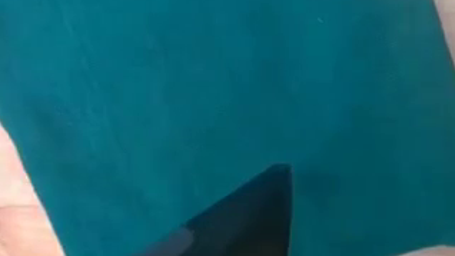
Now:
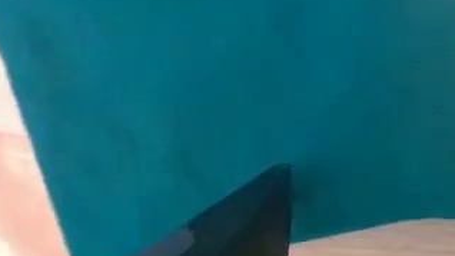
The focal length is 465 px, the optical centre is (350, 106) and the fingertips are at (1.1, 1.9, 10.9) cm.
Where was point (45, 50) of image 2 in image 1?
[50, 125]
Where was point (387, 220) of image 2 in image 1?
out of view
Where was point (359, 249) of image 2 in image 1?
out of view
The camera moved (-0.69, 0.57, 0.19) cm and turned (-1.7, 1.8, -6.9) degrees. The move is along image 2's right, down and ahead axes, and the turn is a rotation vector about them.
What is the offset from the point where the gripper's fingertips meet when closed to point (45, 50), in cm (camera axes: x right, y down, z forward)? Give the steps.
Same point in image 1: (50, 125)
Lens distortion: small
With the camera's turn undone = (50, 125) rotated by (1.7, -1.8, 6.9) degrees = (30, 74)
Shift in y = 74 - 50 = 24 px
Pixels from centre = 74 - 106 = -32 px
Depth = (focal length × move down - pixels from centre × move ahead) / shift = (465 × 0.57 - (-32) × 0.19) / 24 = (265.05 - (-6.08)) / 24 = 271.13 / 24 = 11.3 cm
Right of the camera = (x - centre x) × depth / focal length = (45 - 350) × 11.3 / 465 = -7.4 cm
Down from the camera = (y - centre y) × depth / focal length = (50 - 106) × 11.3 / 465 = -1.4 cm
From the fingertips = (right, down, depth) - fingertips = (-7.4, -1.4, 11.3) - (1.1, 1.9, 10.9) = (-8.5, -3.3, 0.4) cm
Would closing now pinch that exact spot? no
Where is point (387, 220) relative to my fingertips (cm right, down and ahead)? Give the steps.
Same point in image 1: out of view, so can't triangulate
Depth ≈ 11.0 cm
Right of the camera = (x - centre x) × depth / focal length = (387 - 350) × 11.0 / 465 = 0.9 cm
Down from the camera = (y - centre y) × depth / focal length = (220 - 106) × 11.0 / 465 = 2.7 cm
From the fingertips = (right, down, depth) - fingertips = (0.9, 2.7, 11.0) - (1.1, 1.9, 10.9) = (-0.2, 0.8, 0.1) cm
Would closing now pinch that exact spot? yes
